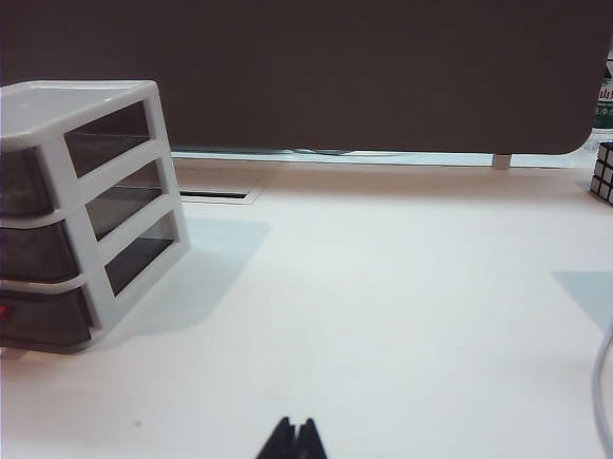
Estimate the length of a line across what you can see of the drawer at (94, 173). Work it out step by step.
Real size ≈ 21.3 cm
Endpoints: (94, 81), (94, 342)
Size in the image = 342 − 81 = 261 px
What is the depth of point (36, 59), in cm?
65.3
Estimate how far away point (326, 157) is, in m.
0.720
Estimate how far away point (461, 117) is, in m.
0.600
